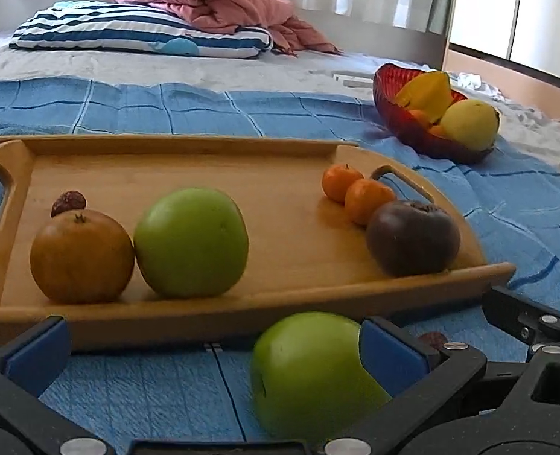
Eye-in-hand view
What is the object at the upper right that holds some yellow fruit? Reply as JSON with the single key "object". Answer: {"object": "red bowl"}
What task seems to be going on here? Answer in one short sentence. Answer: The gripper seems to be reaching for a green fruit in front of the tray, to pick it up or having just put it down.
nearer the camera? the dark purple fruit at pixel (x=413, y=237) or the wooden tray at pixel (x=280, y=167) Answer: The dark purple fruit
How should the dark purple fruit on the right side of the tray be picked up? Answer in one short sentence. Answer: Grip it gently around its sides and lift it clear of the fruit next to it.
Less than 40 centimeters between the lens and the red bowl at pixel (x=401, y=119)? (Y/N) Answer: N
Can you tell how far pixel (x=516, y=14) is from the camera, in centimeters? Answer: Around 132.9 centimeters
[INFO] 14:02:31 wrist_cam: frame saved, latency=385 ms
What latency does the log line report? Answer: 385 ms
